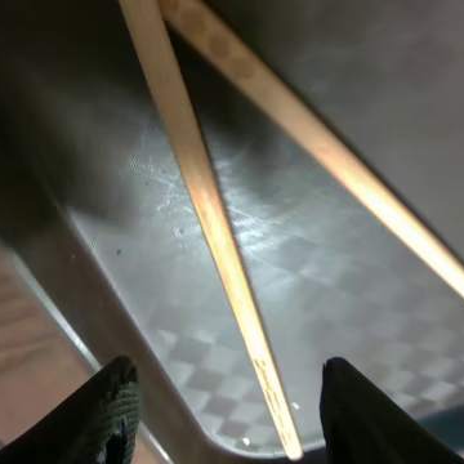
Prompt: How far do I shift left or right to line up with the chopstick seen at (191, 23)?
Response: left by 0.3 in

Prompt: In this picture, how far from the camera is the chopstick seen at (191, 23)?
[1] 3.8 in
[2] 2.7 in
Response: [1]

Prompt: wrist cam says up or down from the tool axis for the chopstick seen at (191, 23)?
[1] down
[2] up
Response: [2]

